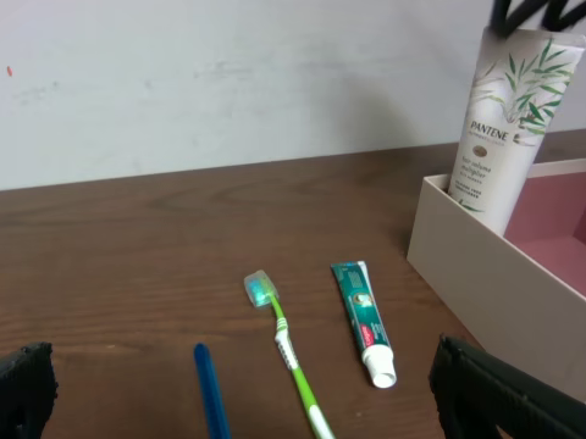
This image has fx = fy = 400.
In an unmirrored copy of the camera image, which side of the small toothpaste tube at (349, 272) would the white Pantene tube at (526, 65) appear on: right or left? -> right
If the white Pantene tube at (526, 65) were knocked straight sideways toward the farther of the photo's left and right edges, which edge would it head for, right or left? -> left
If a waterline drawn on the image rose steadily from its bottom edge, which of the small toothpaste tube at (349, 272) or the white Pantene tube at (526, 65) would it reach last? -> the white Pantene tube
